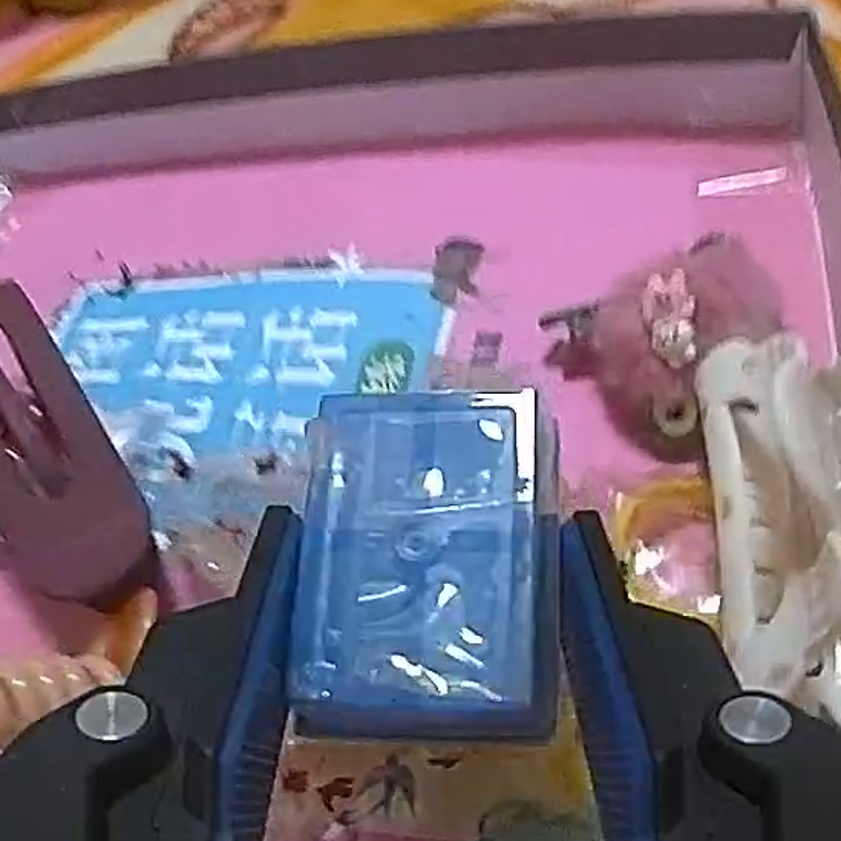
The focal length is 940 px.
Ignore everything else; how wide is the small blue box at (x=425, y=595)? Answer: 3.0 centimeters.
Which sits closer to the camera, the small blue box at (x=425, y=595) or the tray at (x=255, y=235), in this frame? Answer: The small blue box.
